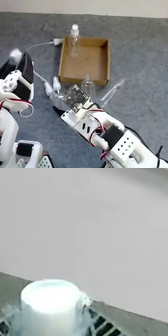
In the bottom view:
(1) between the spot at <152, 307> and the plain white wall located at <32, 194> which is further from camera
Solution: the spot at <152, 307>
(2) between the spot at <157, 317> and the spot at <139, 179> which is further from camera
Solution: the spot at <157, 317>
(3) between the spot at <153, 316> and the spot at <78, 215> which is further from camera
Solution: the spot at <153, 316>
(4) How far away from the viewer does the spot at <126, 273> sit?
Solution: ~56.4 cm
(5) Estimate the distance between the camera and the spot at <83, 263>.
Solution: ~54.9 cm
